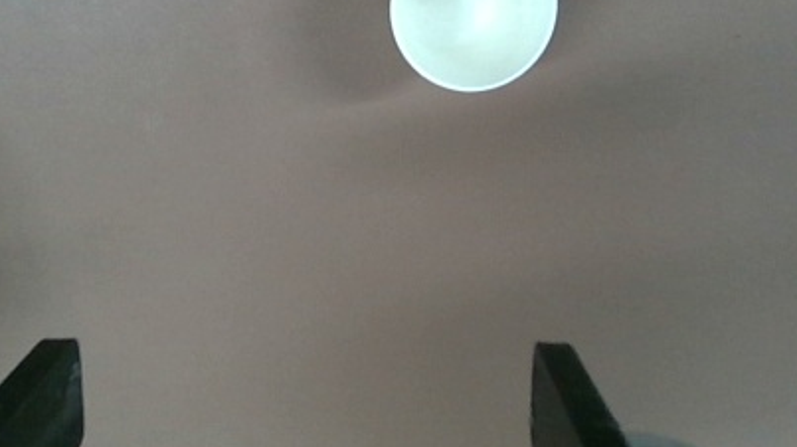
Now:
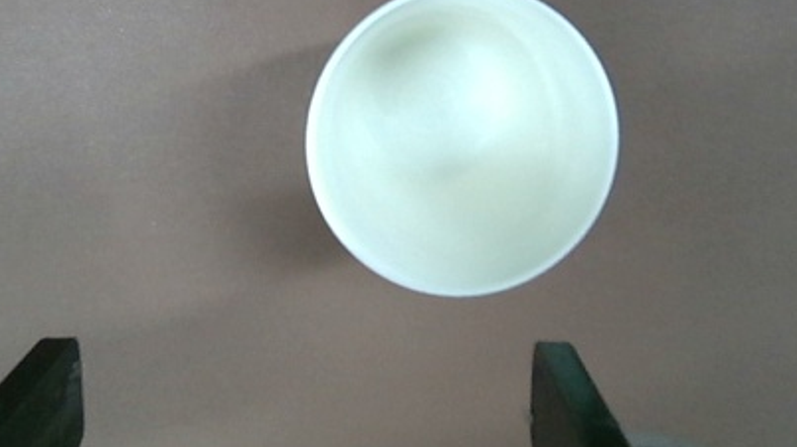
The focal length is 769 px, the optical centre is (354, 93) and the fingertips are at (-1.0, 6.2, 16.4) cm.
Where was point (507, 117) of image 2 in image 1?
[495, 14]
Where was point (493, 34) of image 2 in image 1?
out of view
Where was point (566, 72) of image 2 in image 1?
out of view
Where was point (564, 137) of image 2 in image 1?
[525, 22]
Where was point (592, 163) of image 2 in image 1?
[538, 34]
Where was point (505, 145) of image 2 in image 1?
[491, 28]
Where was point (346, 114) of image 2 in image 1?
[405, 2]
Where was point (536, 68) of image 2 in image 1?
out of view
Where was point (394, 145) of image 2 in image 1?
[424, 24]
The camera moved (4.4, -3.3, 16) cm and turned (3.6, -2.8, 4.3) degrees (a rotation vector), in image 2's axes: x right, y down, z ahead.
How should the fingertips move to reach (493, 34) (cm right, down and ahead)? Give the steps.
Same point in image 1: out of view, so can't triangulate
Estimated depth ≈ 24.4 cm
Right of the camera = (x - centre x) × depth / focal length = (493 - 354) × 24.4 / 769 = 4.4 cm
Down from the camera = (y - centre y) × depth / focal length = (34 - 93) × 24.4 / 769 = -1.9 cm
Offset = (right, down, depth) - fingertips = (4.4, -1.9, 24.4) - (-1.0, 6.2, 16.4) = (5.4, -8.1, 8.0) cm
If I closed now, would that point be between the fingertips? no
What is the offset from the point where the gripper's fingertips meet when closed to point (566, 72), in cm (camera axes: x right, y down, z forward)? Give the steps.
Same point in image 1: out of view, so can't triangulate
Estimated depth ≈ 20.5 cm
Right of the camera = (x - centre x) × depth / focal length = (566 - 354) × 20.5 / 769 = 5.7 cm
Down from the camera = (y - centre y) × depth / focal length = (72 - 93) × 20.5 / 769 = -0.6 cm
Offset = (right, down, depth) - fingertips = (5.7, -0.6, 20.5) - (-1.0, 6.2, 16.4) = (6.7, -6.8, 4.1) cm
If I closed now, would that point be between the fingertips? no
